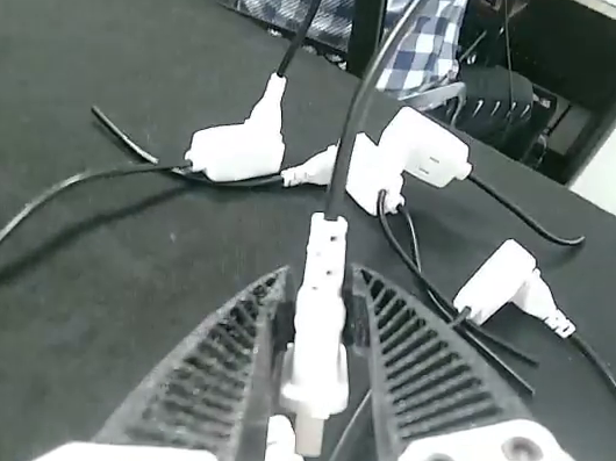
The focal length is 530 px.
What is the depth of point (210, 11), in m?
0.505
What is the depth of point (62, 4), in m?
0.427
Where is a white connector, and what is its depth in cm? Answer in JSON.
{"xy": [244, 151], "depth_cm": 30.3}
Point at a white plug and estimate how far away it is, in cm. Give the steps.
Location: (417, 145)
Endpoints: (388, 124), (464, 178)
Apparent size = √((464 − 388)² + (178 − 124)²) = 93 px
Physical size ≈ 5.6 cm
Distance = focal length × physical size ÷ apparent size = 530 × 5.6 ÷ 93 = 31.9 cm
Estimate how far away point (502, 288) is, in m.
0.274
